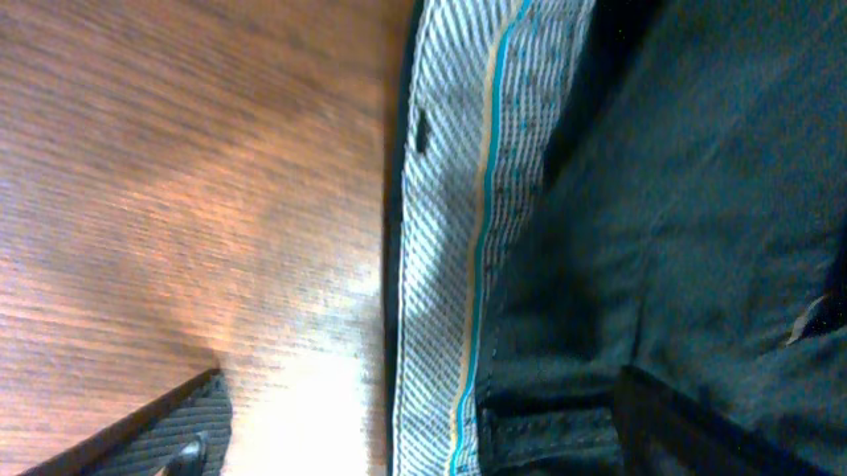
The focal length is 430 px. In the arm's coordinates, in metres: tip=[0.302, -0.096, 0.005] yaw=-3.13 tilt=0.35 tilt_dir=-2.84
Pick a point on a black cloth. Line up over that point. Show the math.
Black cloth: at (675, 198)
Where the gripper would land: (405, 360)
Offset right in the image ≈ 0.080 m
Offset up in the image ≈ 0.034 m
Image right, in the arm's axes = (cos(yaw), sin(yaw)) = (cos(-3.13), sin(-3.13)) = (-1.000, -0.012)
Image up, in the arm's axes = (-sin(yaw), cos(yaw)) = (0.012, -1.000)
Move = offset right × image right + offset up × image up = 0.080 × (-1.000, -0.012) + 0.034 × (0.012, -1.000) = (-0.080, -0.035) m
Goal = tip + move = (0.302, -0.096) + (-0.080, -0.035) = (0.222, -0.131) m
Length of the move = √((-0.080)² + (-0.035)²) = 0.087 m
Already lined up (within 0.02 m)? 0.087 ≥ 0.02, so no
